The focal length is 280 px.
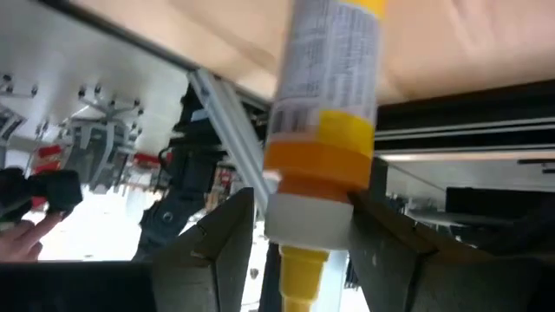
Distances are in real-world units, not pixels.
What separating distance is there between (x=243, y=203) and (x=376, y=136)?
16.1 centimetres

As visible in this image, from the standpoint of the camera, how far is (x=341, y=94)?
0.09 metres

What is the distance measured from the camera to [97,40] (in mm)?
171

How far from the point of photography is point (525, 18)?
0.11 m

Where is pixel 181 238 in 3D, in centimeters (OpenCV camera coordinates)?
(-2.2, 2.0, 6.7)

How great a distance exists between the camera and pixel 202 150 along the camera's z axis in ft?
1.36

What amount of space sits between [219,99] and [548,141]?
0.22 m

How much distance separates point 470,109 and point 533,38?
58 mm

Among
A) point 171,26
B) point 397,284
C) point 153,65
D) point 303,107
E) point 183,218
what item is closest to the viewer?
point 397,284

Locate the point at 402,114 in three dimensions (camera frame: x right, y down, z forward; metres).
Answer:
(0.089, -0.028, 0.198)

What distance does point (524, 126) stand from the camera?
16.1 cm

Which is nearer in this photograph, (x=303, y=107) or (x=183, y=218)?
(x=303, y=107)

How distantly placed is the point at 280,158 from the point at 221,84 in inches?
5.25

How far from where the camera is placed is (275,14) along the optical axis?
0.13 metres

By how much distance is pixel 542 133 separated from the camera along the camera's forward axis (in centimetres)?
17.4

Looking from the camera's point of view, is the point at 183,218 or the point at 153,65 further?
the point at 183,218

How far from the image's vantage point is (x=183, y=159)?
42.4 centimetres
